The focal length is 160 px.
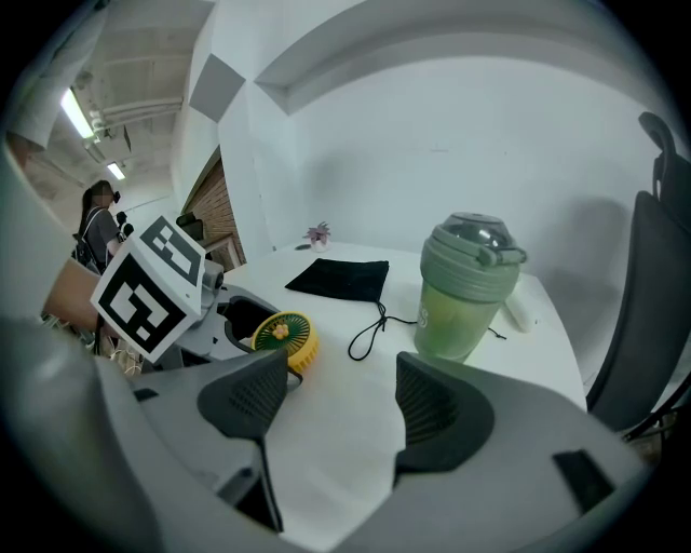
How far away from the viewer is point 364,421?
0.387 feet

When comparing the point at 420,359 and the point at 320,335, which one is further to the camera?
the point at 320,335

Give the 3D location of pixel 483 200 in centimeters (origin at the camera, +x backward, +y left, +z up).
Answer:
(-33.1, -35.5, 18.7)

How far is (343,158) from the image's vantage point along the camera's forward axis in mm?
498

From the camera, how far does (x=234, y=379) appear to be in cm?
4.6

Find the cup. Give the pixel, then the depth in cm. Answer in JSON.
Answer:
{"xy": [466, 286], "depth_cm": 10.0}

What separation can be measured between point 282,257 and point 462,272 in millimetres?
511

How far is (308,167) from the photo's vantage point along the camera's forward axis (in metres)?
0.596

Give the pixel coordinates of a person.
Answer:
(98, 221)

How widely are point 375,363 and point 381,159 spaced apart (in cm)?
52.5

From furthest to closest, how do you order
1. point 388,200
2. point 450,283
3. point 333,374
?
point 388,200 → point 333,374 → point 450,283

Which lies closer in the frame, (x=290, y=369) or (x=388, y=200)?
(x=290, y=369)

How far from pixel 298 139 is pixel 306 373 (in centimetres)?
78.6

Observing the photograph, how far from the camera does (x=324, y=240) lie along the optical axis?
18.74 inches

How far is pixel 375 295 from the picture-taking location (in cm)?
28.0

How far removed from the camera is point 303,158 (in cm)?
58.5

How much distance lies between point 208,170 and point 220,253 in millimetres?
951

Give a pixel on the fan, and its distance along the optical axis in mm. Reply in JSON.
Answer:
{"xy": [286, 338], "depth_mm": 167}

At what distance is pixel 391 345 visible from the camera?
0.193m

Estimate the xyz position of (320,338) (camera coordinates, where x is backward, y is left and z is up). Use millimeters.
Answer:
(-216, 36, -92)
